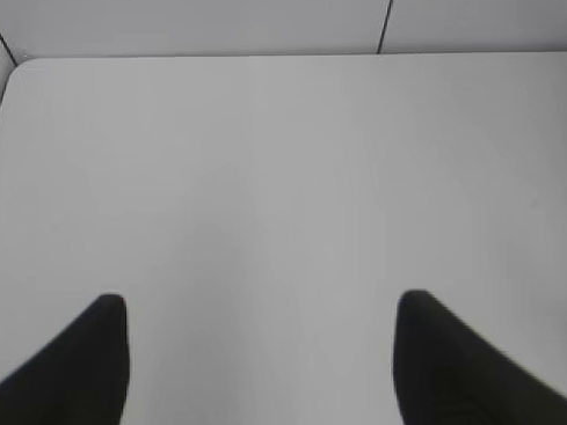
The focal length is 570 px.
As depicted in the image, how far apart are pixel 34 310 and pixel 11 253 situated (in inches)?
2.36

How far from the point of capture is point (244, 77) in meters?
0.579

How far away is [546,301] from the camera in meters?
0.481

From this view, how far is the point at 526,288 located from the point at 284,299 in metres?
0.196

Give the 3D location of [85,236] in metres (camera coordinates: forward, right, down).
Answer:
(0.499, -0.175, 0.022)

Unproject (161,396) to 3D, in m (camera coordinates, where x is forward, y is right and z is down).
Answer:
(0.442, -0.093, 0.139)

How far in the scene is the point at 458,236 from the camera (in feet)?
1.654

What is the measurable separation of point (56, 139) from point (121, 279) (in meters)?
0.165

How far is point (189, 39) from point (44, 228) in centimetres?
23.6

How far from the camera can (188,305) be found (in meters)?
0.473

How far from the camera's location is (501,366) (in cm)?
8.9

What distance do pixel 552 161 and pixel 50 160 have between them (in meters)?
0.467

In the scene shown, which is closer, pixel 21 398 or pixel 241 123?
pixel 21 398

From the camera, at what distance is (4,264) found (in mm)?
487

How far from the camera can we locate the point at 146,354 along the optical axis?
1.494 feet

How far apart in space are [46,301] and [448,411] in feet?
1.447

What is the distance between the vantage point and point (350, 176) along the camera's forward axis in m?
0.529

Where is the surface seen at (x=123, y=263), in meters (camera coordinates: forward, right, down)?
(0.488, -0.137, 0.044)

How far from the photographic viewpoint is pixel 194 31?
56.3 cm

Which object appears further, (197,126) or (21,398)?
(197,126)

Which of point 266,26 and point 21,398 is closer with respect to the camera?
point 21,398
